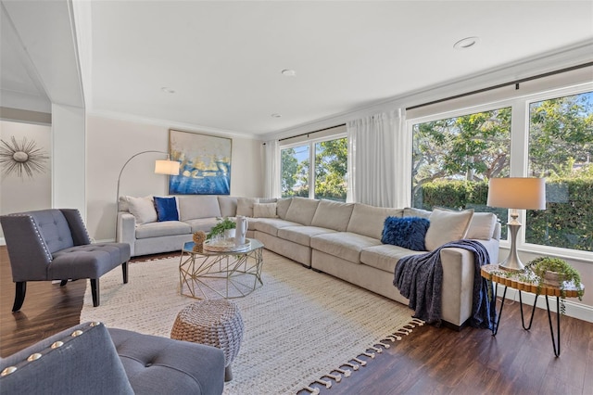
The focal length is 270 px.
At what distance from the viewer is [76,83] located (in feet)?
8.86

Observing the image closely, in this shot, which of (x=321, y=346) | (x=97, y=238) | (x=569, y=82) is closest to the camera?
(x=321, y=346)

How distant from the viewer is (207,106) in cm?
429

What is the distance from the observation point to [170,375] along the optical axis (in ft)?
3.15

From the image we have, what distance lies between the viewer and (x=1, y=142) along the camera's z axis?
4832 mm

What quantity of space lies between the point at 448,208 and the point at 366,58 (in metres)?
2.12

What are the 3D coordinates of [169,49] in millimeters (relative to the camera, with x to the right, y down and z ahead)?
(-1204, -1396, 2541)

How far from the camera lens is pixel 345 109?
14.4 feet

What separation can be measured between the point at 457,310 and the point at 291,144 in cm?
456

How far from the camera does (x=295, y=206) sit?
503 centimetres

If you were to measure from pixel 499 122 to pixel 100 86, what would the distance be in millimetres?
4915

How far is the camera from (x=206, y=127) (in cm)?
568

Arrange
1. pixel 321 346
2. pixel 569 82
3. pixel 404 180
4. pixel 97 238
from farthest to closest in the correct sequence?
pixel 97 238
pixel 404 180
pixel 569 82
pixel 321 346

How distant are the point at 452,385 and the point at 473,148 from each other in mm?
2712

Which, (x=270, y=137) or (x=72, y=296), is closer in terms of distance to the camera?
(x=72, y=296)

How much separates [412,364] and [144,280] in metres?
2.83

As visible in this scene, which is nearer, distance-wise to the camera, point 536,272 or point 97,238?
point 536,272

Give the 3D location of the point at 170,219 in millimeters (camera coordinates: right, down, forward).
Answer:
(-2215, 384, 4746)

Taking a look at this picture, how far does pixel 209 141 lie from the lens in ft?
18.9

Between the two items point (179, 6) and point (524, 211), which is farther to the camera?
point (524, 211)

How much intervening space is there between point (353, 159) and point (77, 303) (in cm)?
393

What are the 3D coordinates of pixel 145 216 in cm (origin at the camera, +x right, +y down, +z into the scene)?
(-249, 31, 442)

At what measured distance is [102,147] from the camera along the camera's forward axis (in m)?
4.69
